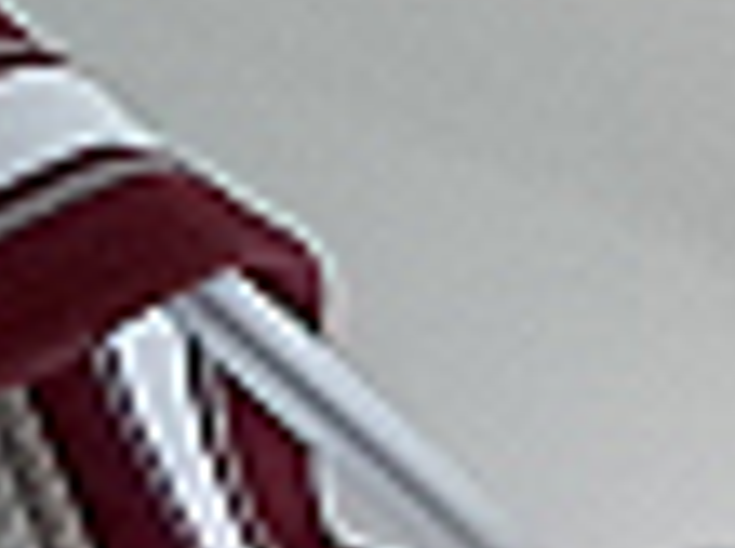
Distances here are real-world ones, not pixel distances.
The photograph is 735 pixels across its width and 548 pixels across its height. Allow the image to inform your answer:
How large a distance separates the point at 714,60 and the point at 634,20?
19 millimetres

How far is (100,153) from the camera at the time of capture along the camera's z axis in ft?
0.486

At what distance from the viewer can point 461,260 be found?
24.8 cm

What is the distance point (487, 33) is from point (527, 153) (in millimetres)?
29

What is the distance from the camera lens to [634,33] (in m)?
0.263

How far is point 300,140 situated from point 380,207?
0.022 meters

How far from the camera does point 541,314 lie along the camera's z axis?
247 millimetres

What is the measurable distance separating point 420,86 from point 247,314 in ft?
0.382

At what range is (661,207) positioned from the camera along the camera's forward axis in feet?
0.833

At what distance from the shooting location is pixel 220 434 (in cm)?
19.4

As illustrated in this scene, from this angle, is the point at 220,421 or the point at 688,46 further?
the point at 688,46

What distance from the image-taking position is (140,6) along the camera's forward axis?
0.259m

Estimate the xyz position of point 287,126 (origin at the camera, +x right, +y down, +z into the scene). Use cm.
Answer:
(-1.7, -3.1, 25.3)

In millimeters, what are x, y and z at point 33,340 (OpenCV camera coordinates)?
(-39, 8, 138)

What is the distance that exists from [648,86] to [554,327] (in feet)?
0.187

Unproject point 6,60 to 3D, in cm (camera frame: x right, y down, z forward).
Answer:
(-4.6, -2.7, 14.8)

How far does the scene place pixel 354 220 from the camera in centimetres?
24.9

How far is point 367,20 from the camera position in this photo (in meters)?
0.260

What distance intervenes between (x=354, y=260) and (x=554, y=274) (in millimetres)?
41

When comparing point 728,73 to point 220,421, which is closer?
point 220,421
